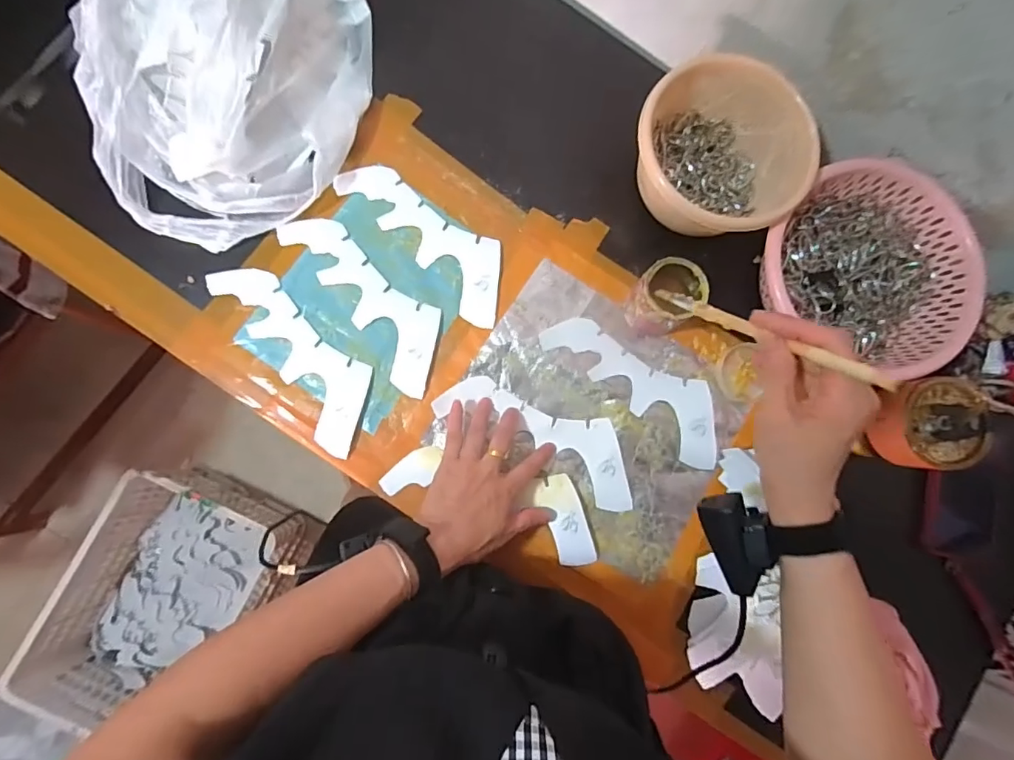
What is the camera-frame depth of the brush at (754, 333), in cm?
39.9
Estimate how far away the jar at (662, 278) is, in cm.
53.7
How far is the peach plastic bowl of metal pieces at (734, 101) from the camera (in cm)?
53.6
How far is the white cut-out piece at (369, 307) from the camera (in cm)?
53.7
